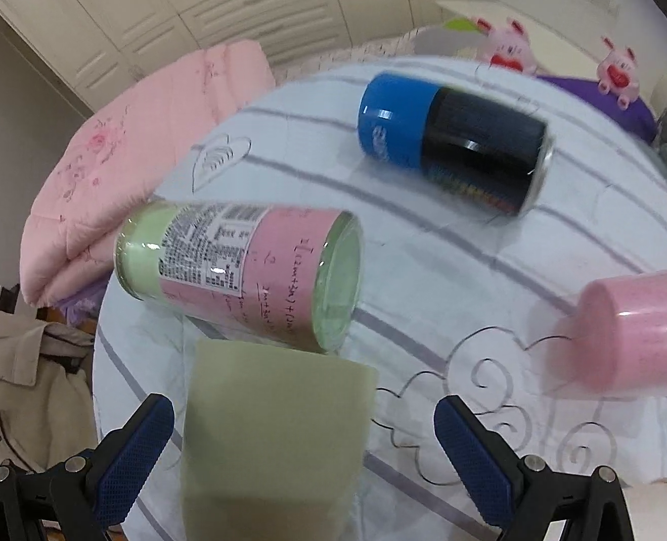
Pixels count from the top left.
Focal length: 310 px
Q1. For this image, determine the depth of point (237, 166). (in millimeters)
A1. It's about 245mm away.

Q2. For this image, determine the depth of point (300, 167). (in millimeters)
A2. It's about 226mm away.

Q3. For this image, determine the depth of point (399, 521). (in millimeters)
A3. It's about 111mm away.

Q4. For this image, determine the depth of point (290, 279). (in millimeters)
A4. It's about 115mm away.

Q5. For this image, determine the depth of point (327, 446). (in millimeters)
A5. It's about 100mm away.

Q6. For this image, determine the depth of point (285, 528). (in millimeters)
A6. It's about 89mm away.

